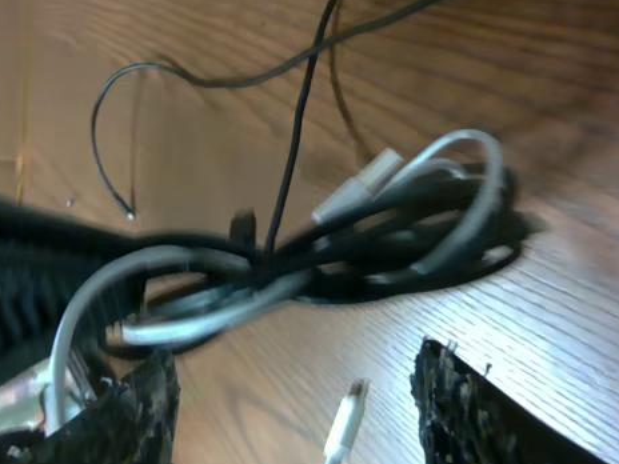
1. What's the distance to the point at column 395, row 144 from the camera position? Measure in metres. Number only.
0.235
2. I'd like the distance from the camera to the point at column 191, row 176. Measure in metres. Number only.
0.379
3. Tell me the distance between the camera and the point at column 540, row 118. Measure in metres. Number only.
0.187
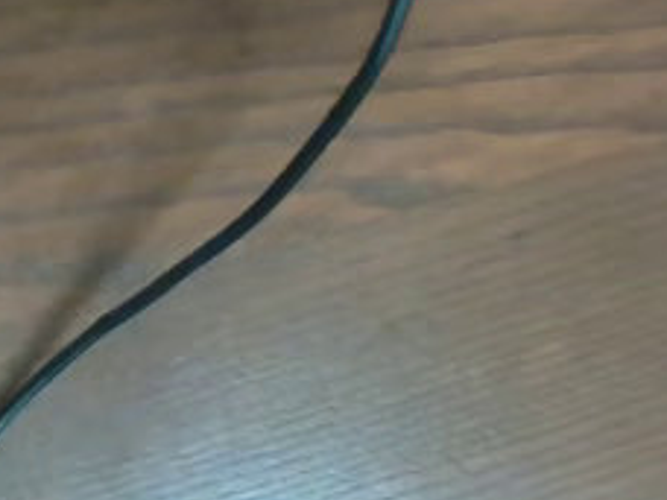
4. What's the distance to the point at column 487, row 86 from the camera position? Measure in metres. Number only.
0.294
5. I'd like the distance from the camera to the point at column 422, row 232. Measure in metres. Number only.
0.289
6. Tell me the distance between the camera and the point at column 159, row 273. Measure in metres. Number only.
0.273
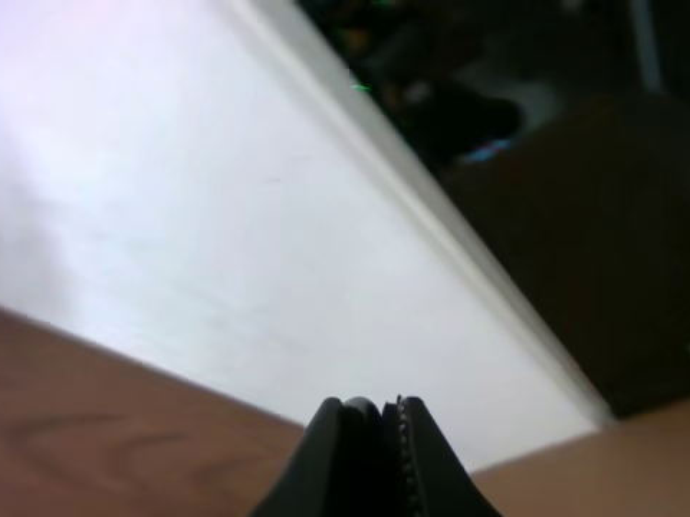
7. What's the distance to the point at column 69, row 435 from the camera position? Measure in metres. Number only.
0.448
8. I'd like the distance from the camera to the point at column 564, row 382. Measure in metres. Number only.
0.733
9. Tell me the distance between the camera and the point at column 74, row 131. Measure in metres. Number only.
0.327
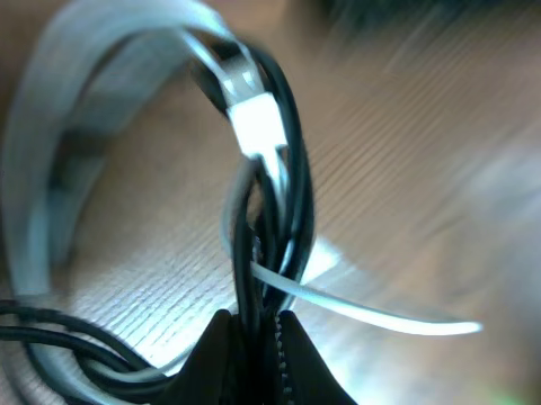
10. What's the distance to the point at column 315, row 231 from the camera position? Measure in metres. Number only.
0.233
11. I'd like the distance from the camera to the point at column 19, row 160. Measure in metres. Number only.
0.165
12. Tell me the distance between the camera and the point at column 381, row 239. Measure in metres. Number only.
0.255
